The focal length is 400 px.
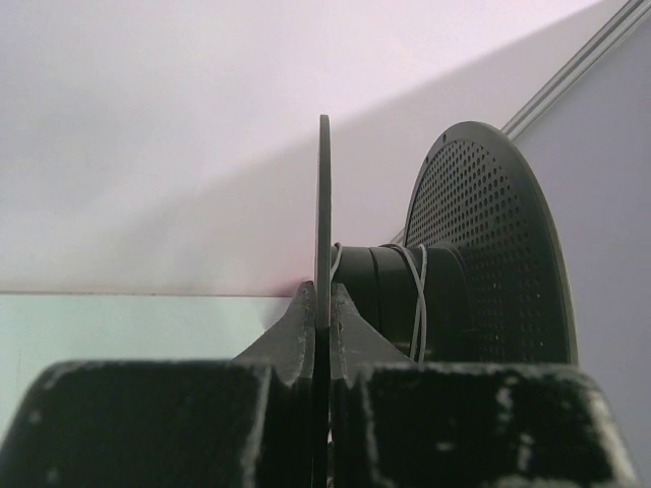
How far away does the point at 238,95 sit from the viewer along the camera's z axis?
0.517 m

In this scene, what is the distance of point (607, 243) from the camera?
2.294 ft

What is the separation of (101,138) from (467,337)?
49.2 cm

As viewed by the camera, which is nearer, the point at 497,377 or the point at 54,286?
the point at 497,377

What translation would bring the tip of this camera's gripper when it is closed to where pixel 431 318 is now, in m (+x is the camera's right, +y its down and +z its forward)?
(0.045, 0.013, 0.018)

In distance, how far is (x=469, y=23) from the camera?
0.581m

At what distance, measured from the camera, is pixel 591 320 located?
70.5cm

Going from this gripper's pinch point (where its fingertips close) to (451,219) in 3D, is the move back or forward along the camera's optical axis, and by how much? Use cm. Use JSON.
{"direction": "forward", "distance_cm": 3.6}

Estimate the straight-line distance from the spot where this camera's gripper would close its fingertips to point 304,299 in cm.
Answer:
2.2

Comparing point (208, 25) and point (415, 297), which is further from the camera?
point (208, 25)

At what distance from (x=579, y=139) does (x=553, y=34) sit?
199 millimetres

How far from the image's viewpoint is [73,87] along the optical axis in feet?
1.395

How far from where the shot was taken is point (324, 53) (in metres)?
0.521

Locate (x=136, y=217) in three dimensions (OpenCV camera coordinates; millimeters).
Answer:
(-291, -46, 598)

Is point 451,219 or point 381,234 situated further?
point 381,234

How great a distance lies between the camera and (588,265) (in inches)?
28.28

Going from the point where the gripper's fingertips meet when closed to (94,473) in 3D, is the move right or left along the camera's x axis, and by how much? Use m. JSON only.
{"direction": "left", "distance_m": 0.016}

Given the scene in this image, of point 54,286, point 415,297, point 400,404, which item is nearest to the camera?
point 400,404

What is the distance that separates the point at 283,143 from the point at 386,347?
56.1 centimetres

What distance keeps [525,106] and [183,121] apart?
2.171ft

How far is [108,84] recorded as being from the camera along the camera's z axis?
43.7 centimetres

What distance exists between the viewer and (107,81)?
0.435m

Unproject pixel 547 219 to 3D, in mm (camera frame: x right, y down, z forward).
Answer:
(69, -9, 124)

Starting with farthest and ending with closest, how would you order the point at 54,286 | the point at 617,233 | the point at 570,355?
the point at 617,233
the point at 54,286
the point at 570,355

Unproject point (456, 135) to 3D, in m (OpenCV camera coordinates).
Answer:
(0.058, -0.051, 0.180)

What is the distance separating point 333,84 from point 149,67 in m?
0.244

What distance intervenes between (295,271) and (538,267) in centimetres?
81.0
